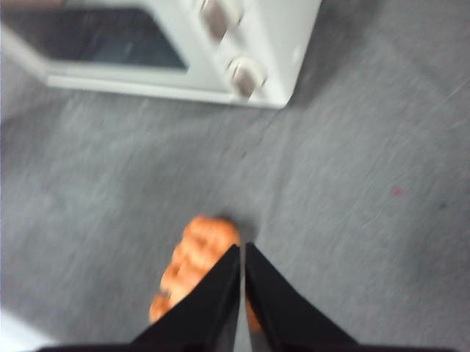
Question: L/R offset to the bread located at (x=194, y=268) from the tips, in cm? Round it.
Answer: 4 cm to the left.

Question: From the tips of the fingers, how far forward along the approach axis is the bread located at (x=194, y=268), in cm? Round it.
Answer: 14 cm.

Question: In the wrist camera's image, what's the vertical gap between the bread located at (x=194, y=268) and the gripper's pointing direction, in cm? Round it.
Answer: 11 cm down.

